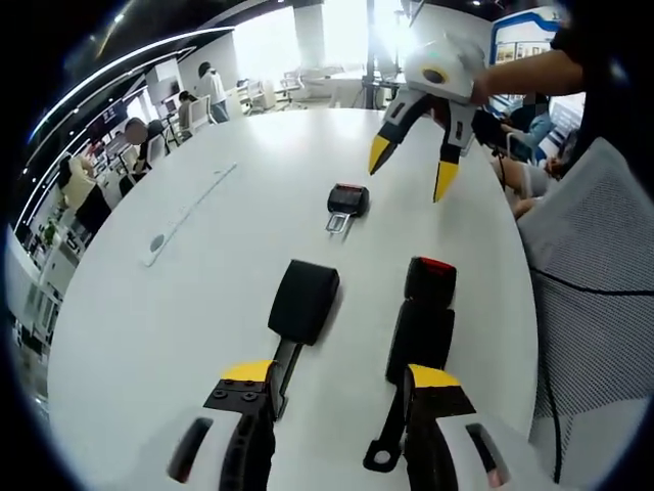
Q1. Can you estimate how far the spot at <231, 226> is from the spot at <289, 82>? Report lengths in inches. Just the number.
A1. 158.7

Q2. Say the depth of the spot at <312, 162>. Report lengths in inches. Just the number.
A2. 14.0

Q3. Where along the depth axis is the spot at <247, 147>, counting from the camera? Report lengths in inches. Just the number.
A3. 17.0

